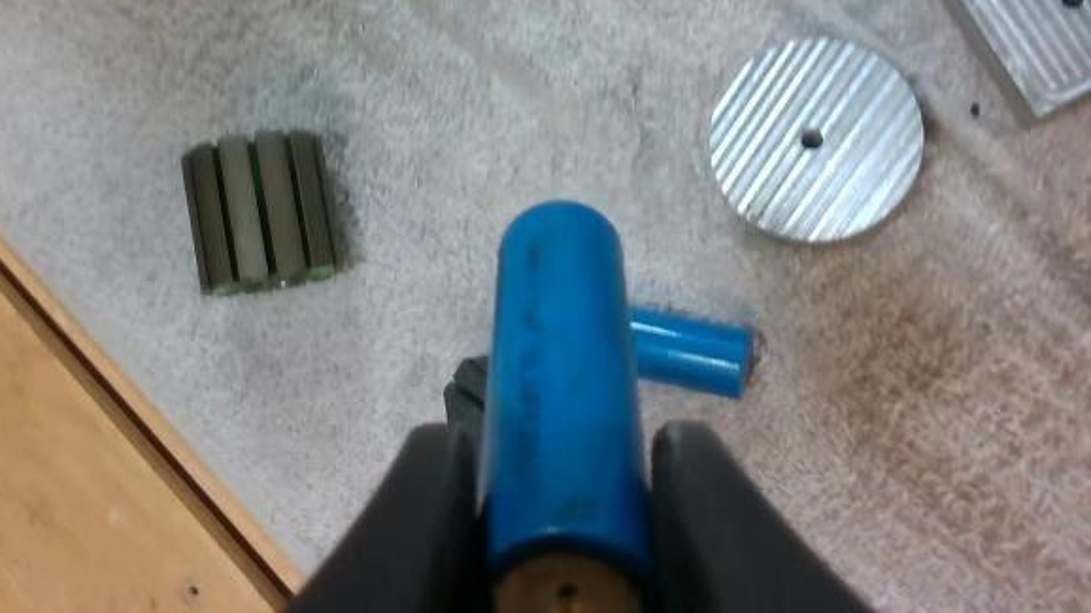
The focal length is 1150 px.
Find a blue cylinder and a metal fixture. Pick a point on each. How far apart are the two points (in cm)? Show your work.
Blue cylinder: pixel (565, 480), depth ≈ 10.2 cm
Metal fixture: pixel (816, 140), depth ≈ 27.3 cm
Difference in the image plane ≈ 7.8 cm
Depth difference = 27.3 − 10.2 = 17.1 cm
Distance = √(difference in the image plane² + depth difference²) = √(7.8² + 17.1²) = 18.8 cm
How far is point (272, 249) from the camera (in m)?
0.315
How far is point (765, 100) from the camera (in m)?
0.277
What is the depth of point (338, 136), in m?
0.345
